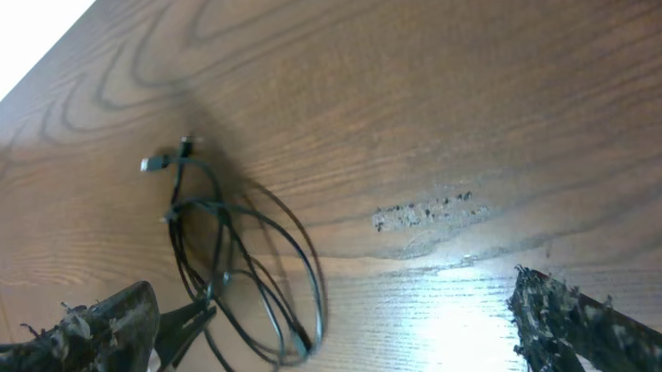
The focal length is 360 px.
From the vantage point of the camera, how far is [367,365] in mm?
300

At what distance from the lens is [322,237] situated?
30.0 centimetres

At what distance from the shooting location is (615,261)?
0.643ft

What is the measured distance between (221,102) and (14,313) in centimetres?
89.7

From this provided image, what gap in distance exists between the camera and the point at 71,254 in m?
0.58

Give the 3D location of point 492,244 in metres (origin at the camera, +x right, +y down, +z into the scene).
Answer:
(0.103, 0.037, 0.228)

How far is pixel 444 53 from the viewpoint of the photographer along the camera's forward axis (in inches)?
8.72

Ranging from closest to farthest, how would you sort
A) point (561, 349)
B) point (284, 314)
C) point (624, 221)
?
point (561, 349)
point (624, 221)
point (284, 314)

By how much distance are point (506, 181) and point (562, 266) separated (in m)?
0.06

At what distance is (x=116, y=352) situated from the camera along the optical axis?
77mm

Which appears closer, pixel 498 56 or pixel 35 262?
pixel 498 56

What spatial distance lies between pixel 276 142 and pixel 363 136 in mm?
85

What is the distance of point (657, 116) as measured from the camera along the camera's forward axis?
176 millimetres

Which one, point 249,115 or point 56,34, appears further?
point 56,34

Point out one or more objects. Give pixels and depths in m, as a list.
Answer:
- coil (305, 278): 0.318 m

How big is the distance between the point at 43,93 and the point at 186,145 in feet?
1.12

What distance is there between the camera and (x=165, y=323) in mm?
322

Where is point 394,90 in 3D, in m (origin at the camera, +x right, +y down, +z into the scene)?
(0.043, -0.065, 0.243)
